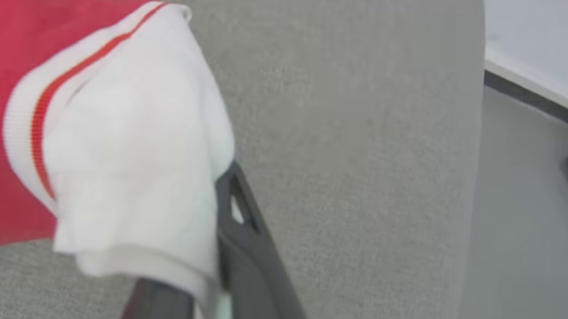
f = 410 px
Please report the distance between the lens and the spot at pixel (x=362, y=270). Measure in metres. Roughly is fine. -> 0.27 m.
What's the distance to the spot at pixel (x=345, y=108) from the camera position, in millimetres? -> 286 mm.
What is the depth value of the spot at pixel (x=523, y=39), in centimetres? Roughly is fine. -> 73 cm.
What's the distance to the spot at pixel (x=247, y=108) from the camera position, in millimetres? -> 251 mm.
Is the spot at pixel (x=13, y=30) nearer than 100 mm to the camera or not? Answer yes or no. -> No.
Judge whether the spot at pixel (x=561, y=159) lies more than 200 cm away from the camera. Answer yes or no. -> No.
